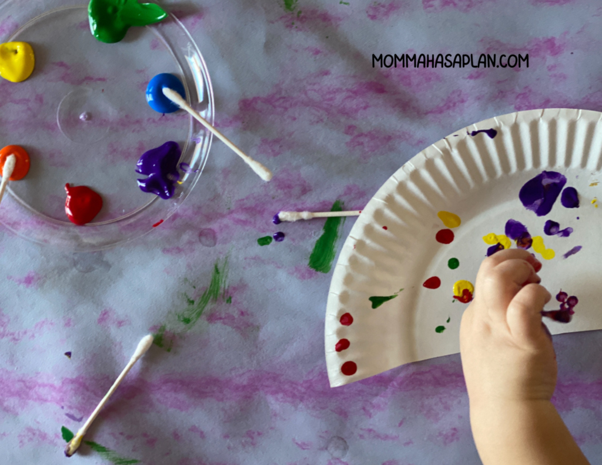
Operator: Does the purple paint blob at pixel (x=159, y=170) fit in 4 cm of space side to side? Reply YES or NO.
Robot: YES
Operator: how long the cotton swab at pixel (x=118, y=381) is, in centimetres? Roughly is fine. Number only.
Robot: 7
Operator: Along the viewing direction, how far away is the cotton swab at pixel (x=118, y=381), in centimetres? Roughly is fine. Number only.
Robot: 32
